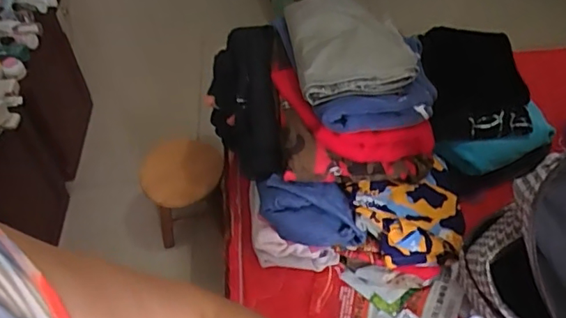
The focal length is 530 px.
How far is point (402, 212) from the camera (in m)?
1.092
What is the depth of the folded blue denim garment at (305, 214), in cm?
114.5
